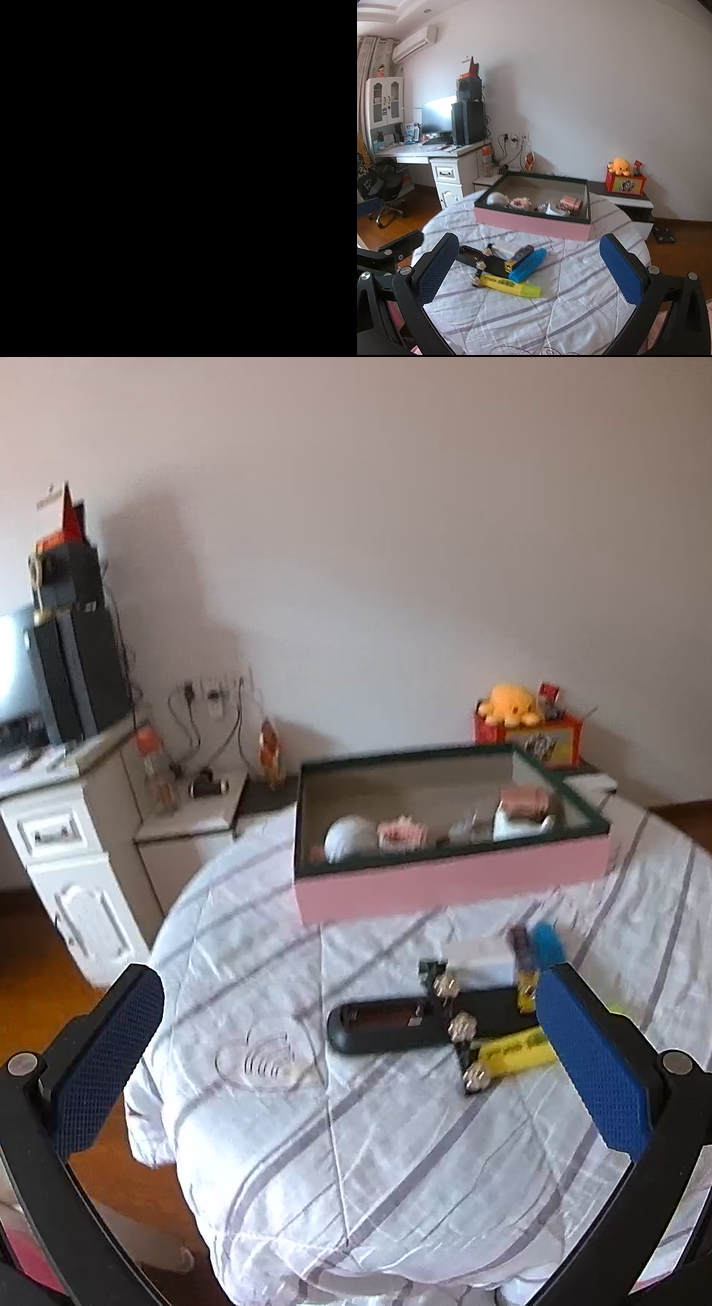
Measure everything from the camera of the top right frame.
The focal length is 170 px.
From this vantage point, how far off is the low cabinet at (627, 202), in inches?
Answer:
43.8 in from the camera.
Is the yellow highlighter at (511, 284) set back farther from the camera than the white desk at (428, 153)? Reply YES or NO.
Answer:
NO
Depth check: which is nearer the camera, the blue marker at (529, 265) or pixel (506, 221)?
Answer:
The blue marker at (529, 265) is closest.
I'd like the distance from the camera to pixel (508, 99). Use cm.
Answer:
Around 139.2 cm.
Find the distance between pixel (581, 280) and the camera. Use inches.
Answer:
It's about 9.7 in away.
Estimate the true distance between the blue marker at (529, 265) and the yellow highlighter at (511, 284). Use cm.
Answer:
approx 5.0 cm
